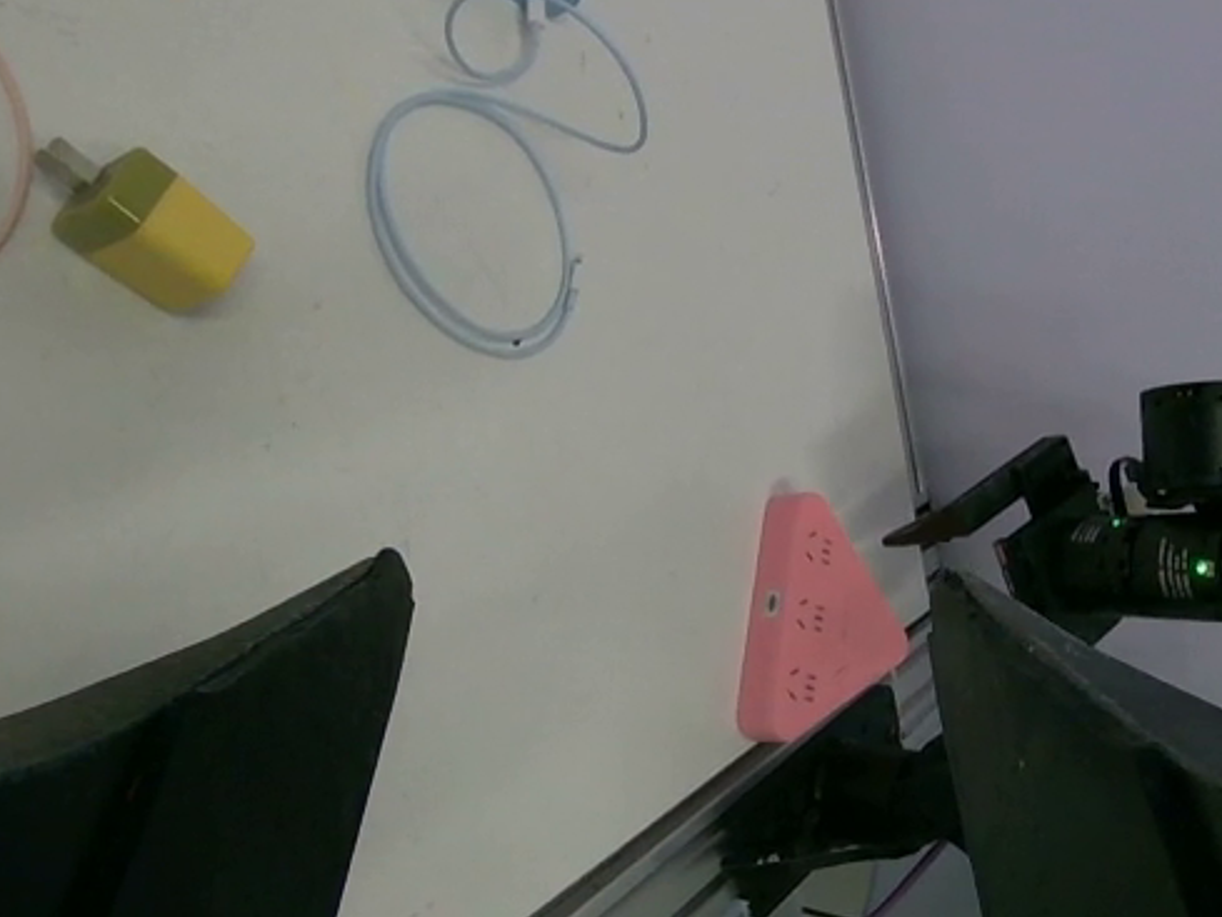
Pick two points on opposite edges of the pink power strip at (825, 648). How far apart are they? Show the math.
Physical span ≈ 12.3 cm
Edges: (816, 725), (841, 527)
Span in pixels = √((841 - 816)² + (725 - 527)²) = 200 px
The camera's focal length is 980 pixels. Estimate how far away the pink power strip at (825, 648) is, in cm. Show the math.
Depth = focal length × physical span / span in pixels = 980 × 12.3 / 200 = 60.3 cm
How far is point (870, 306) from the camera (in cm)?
75.3
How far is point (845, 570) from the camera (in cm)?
61.9
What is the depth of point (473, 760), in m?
0.43
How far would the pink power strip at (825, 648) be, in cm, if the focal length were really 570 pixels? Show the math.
Depth = focal length × physical span / span in pixels = 570 × 12.3 / 200 = 35.1 cm
